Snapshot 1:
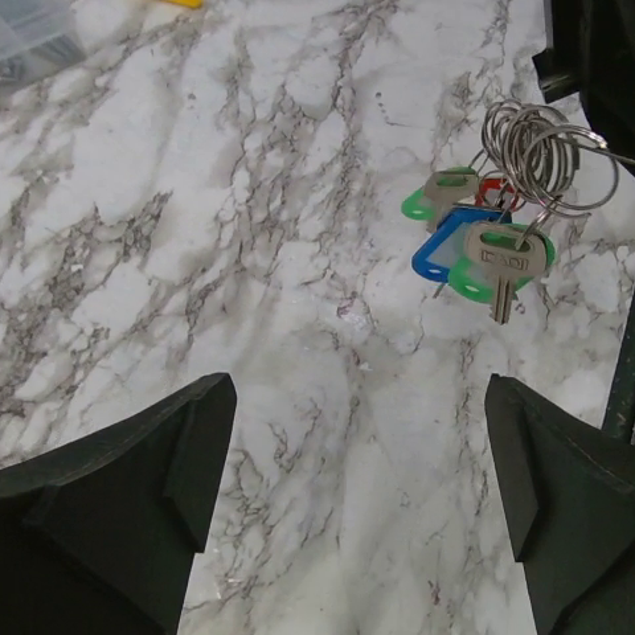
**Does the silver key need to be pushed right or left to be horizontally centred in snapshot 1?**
left

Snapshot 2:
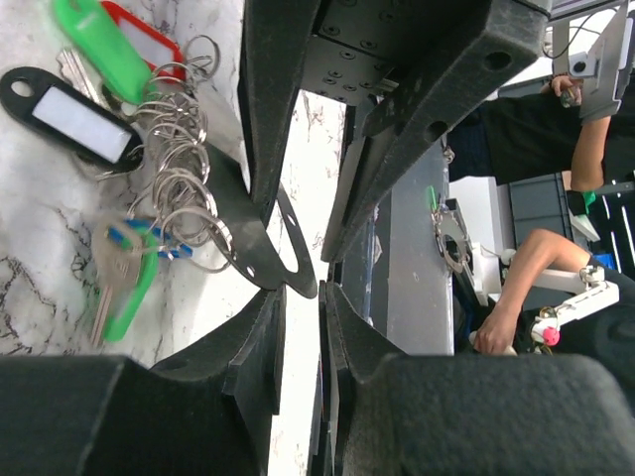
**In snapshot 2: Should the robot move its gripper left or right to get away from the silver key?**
right

